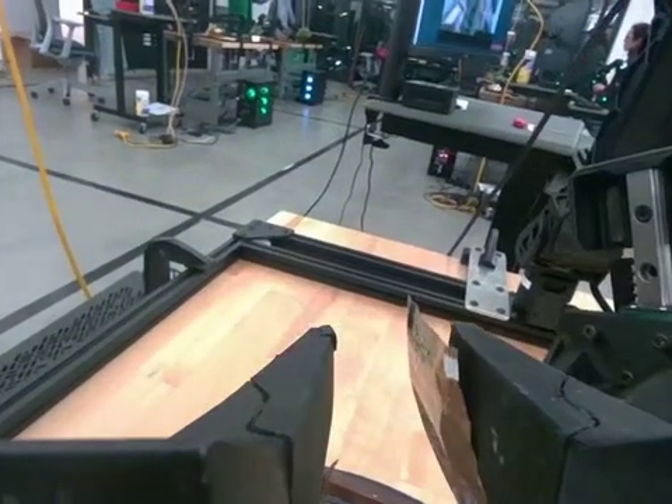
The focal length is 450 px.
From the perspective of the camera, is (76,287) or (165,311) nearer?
(165,311)

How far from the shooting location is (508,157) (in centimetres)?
91.1

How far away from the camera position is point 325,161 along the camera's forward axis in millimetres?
4052

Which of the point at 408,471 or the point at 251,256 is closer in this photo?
the point at 408,471

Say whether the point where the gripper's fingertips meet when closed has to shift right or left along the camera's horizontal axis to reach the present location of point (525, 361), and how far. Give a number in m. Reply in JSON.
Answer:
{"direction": "right", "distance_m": 0.021}

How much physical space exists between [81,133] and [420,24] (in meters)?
3.610

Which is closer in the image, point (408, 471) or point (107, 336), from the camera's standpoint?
point (408, 471)

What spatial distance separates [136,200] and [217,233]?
0.622 m

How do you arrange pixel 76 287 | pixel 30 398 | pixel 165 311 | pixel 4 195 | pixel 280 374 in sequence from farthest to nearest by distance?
1. pixel 4 195
2. pixel 76 287
3. pixel 165 311
4. pixel 30 398
5. pixel 280 374

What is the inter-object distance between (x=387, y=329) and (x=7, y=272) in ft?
6.601

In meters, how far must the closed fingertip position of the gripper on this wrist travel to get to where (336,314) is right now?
0.384

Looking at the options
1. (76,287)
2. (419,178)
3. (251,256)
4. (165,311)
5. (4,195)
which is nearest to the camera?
(165,311)

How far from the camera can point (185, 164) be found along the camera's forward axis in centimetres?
341.1

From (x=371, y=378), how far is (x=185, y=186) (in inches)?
112.22

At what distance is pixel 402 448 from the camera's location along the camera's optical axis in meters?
0.341

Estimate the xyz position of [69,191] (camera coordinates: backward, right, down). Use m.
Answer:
(-2.695, -1.574, -0.359)

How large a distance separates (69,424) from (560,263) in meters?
0.458

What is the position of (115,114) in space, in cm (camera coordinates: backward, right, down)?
(-412.4, -199.1, -124.5)

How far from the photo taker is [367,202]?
3258 mm

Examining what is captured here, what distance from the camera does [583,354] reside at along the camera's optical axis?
15.5 centimetres

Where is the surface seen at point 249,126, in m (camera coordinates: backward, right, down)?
(-4.747, -0.894, -1.302)

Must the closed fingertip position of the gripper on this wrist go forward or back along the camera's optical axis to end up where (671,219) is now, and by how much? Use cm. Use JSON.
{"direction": "forward", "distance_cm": 3.9}

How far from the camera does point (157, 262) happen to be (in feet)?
1.655

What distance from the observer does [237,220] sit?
8.798ft

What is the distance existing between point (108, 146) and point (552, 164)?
3.510 metres

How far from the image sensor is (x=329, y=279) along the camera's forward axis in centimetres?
54.1

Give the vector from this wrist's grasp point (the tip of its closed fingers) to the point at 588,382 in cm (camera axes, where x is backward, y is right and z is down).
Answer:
(-4.3, 7.4, 2.5)
